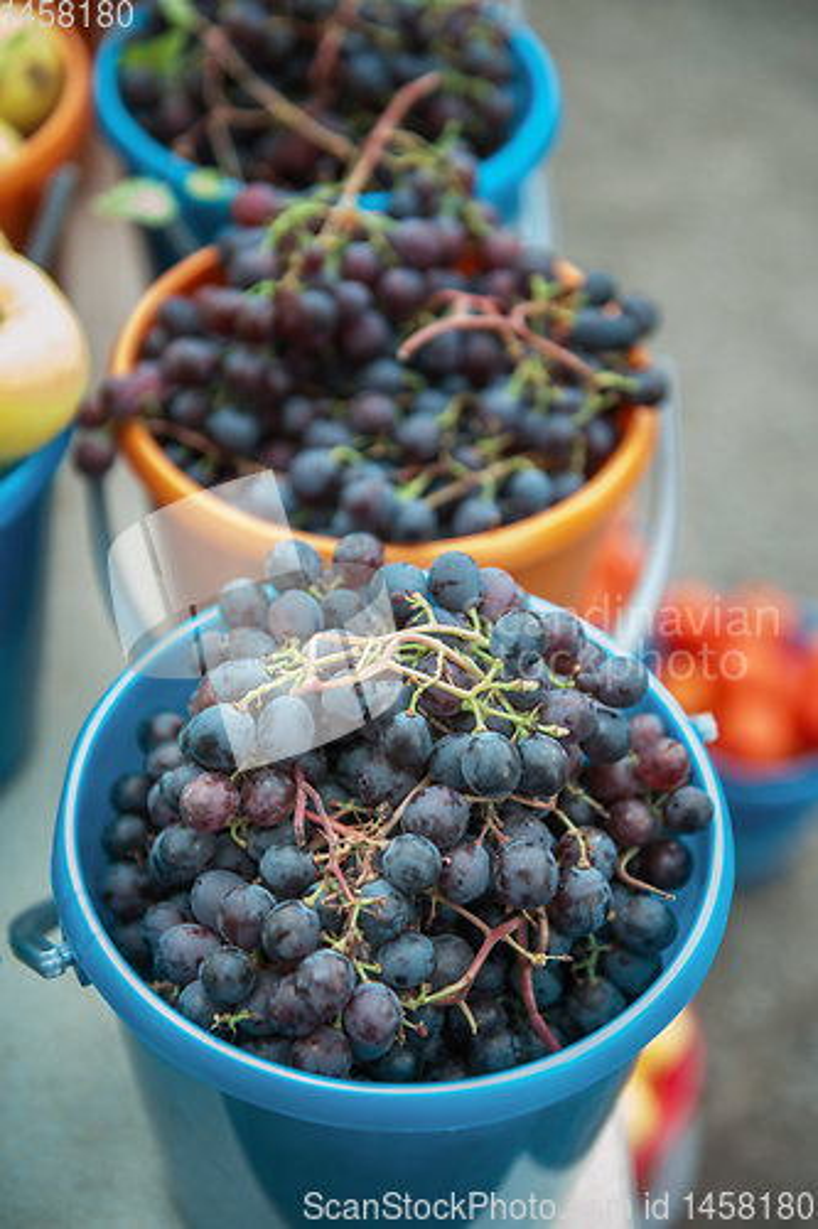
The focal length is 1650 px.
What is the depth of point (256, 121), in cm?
94.6
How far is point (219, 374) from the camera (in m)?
0.812
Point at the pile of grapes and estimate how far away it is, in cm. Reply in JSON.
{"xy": [401, 824], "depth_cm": 54.0}
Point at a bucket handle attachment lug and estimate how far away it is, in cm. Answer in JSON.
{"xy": [38, 942], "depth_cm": 55.0}
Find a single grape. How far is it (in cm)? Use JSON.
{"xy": [372, 1021], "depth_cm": 50.5}
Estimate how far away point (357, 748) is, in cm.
55.2
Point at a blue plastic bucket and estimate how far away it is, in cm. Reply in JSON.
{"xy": [217, 210], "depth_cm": 91.2}
